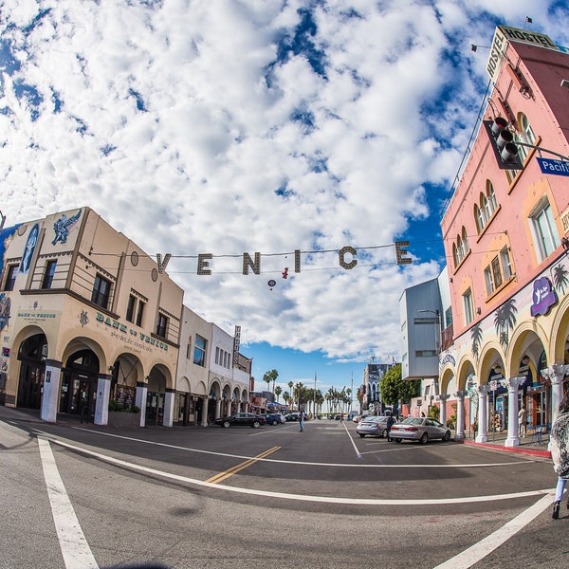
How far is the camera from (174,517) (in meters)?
5.43

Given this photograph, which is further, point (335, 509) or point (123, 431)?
point (123, 431)

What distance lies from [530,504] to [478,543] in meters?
2.57

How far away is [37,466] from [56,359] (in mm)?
13059

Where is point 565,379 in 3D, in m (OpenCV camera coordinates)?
(12.01, 4.07, 17.23)

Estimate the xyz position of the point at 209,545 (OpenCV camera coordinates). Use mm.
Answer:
(-832, 2884, 4453)

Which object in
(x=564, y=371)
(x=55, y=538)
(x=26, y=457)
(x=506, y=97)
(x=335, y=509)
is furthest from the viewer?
(x=506, y=97)

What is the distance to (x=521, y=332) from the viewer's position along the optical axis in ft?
52.2

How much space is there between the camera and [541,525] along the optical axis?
516 cm

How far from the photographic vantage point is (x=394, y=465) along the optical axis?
11.8m

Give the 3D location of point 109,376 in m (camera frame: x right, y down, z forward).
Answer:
(-10.08, 5.33, 23.23)

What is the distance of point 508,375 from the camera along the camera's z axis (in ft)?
56.2

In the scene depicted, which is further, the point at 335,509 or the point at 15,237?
the point at 15,237

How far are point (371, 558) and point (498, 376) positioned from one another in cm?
2493

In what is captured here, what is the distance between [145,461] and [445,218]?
2283 cm

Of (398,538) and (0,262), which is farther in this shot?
(0,262)

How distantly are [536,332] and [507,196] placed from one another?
5936mm

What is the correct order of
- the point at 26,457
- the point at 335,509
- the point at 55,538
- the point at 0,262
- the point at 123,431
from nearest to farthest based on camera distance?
the point at 55,538, the point at 335,509, the point at 26,457, the point at 123,431, the point at 0,262

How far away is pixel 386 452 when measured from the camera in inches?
614

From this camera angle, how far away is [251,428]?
36125mm

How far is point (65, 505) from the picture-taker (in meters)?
5.54

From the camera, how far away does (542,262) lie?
14.3 m

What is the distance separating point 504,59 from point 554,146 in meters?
4.97
